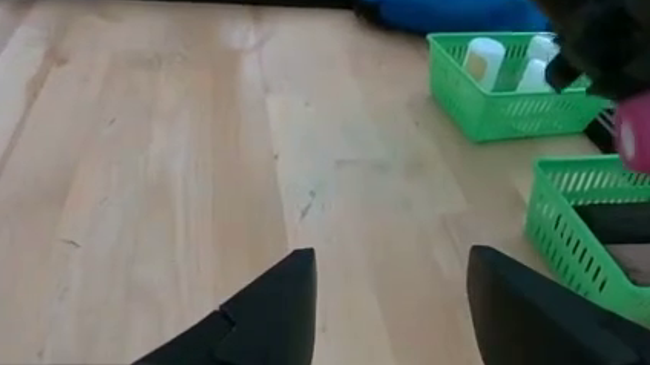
Seen from the camera, point (295, 220) lies at a depth of 34.0cm.
Seen from the camera, point (241, 132) lies at a depth of 41.0cm.
The camera's distance to point (3, 11) is greater than its distance to point (324, 181) by 15.4cm.
The scene depth at point (71, 348) is 25.4cm.
